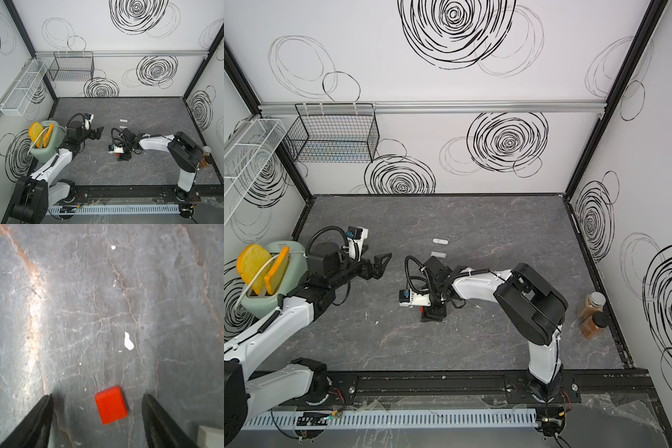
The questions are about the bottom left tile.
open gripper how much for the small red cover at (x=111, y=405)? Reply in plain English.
Something like 1.8 cm.
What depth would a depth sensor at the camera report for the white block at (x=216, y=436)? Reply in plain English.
8.8 cm.
